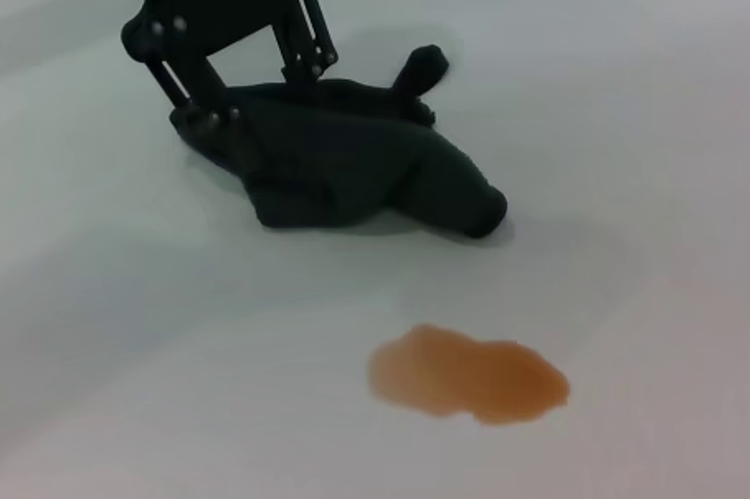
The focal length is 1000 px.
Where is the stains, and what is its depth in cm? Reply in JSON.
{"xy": [468, 377], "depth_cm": 33.8}
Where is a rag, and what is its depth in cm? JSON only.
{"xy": [360, 171], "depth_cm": 38.3}
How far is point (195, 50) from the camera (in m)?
0.366
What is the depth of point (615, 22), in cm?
50.6
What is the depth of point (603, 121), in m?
0.445
